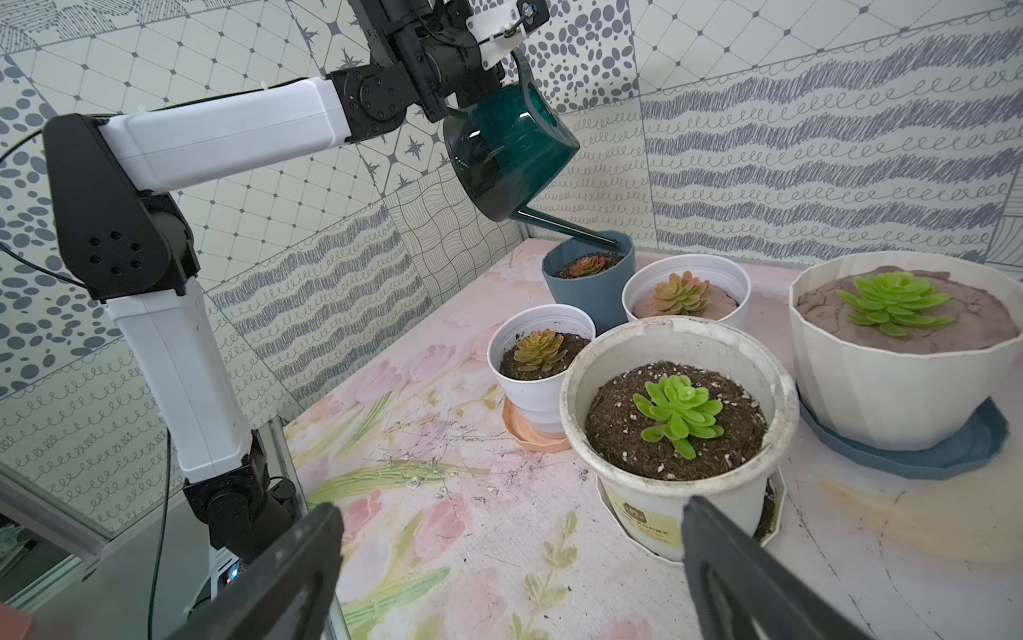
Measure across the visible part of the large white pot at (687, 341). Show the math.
True span ~ 15.1 cm
Edge pixels: (603, 482), (783, 366)
Span in the image = sqrt((783 - 603)**2 + (482 - 366)**2) = 214 px
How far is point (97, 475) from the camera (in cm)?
58.1
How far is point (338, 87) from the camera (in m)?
0.34
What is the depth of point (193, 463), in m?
0.37
